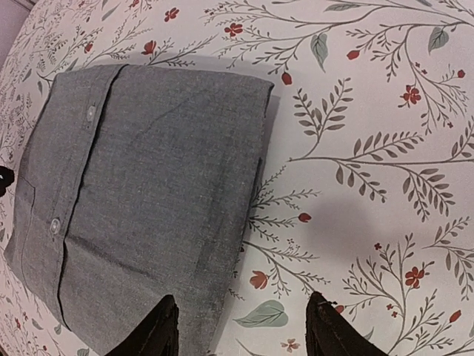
L/R of the button at [55, 226] w.r.t. gripper ... left
offset to the grey cloth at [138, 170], gripper frame (mm; positive means right and up and forward) ... -63, 28, 74
camera-to-button at [55, 226] distance (mm) ... 157
